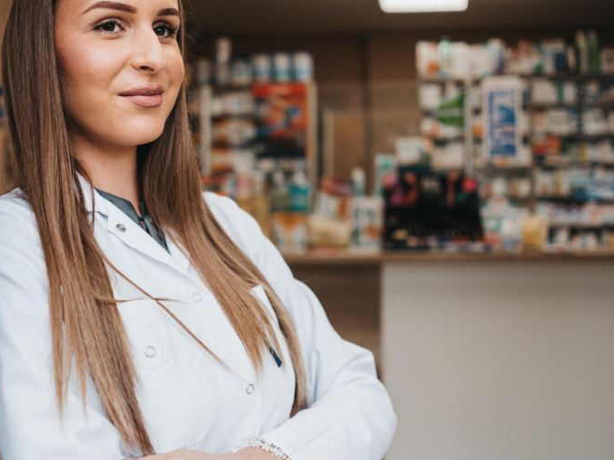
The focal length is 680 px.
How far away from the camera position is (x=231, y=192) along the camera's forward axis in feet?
13.6

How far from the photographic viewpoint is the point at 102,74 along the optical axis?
2.76 feet

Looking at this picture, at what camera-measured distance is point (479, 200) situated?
3477 millimetres

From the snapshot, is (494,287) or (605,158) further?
(605,158)

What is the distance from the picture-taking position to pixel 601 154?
223 inches

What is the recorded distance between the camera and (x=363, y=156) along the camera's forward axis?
17.8 feet

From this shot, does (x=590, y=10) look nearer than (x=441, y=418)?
No

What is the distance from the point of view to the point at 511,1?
615cm

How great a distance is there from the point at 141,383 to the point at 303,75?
461 cm

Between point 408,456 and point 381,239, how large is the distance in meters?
1.27

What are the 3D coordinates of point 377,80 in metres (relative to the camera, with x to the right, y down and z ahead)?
(0.73, -1.57, 7.23)

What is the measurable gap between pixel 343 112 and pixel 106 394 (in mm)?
4637

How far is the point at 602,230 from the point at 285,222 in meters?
3.21

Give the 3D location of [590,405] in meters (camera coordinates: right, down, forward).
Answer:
(1.12, 0.70, 2.83)

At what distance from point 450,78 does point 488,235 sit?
7.90 ft

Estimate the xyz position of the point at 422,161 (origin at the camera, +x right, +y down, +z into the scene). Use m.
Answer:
(0.83, -0.50, 5.07)

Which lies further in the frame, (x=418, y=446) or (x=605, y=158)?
(x=605, y=158)

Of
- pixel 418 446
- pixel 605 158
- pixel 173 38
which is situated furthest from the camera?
pixel 605 158

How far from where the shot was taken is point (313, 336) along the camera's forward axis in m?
1.10

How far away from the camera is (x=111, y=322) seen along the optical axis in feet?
2.54

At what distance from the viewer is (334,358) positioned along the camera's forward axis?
1.07m

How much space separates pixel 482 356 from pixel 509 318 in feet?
0.62

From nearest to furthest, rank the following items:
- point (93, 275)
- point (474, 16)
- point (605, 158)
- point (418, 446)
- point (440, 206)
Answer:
1. point (93, 275)
2. point (418, 446)
3. point (440, 206)
4. point (605, 158)
5. point (474, 16)
